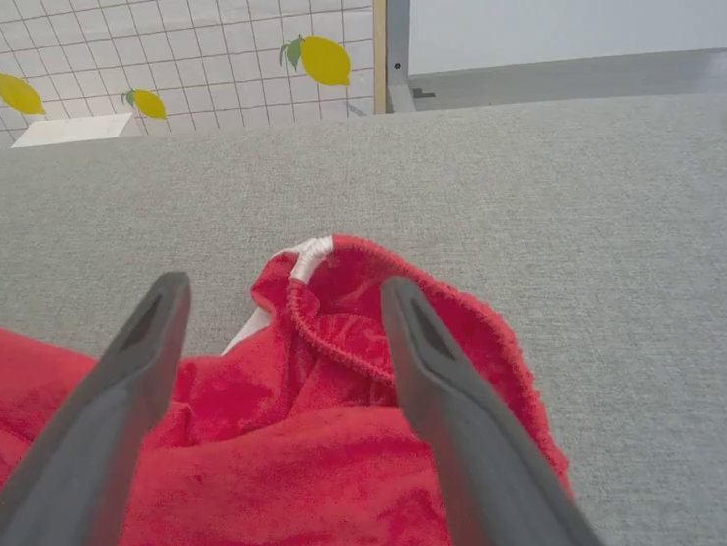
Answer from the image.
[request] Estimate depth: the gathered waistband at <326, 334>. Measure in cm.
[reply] around 19.3 centimetres
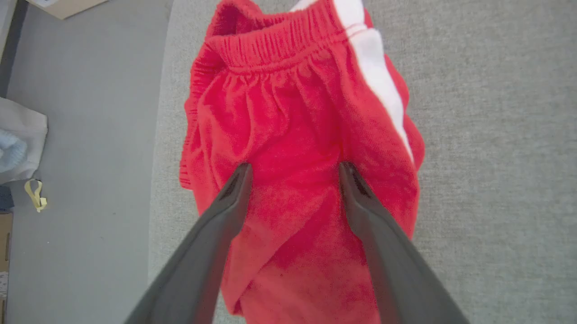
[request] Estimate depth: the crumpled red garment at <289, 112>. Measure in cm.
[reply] around 10.7 centimetres
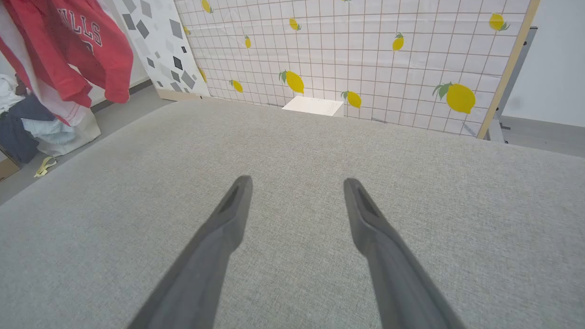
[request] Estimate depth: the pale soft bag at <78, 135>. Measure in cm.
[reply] around 125.3 centimetres
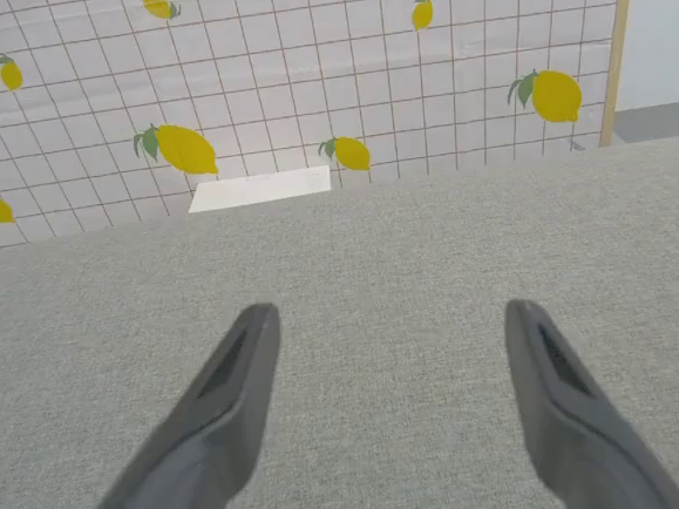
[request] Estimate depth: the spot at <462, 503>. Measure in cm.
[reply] around 20.6 centimetres
